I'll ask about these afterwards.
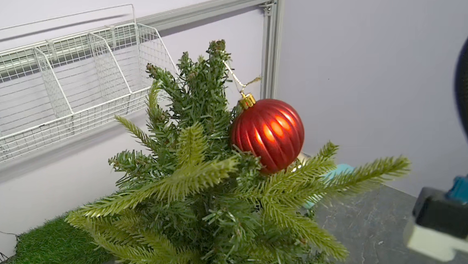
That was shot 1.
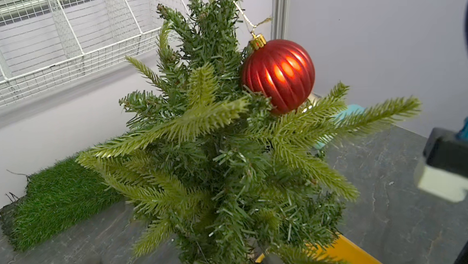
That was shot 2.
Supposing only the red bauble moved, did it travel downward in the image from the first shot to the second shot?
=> no
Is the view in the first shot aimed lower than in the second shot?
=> no
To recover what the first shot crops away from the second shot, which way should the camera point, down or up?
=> down
